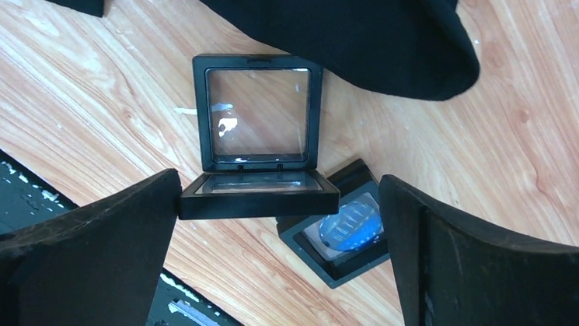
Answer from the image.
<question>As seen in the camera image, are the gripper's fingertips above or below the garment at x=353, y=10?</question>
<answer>below</answer>
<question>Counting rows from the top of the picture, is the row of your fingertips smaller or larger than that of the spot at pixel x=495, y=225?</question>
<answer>smaller</answer>
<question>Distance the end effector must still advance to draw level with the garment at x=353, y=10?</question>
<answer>5.5 cm</answer>
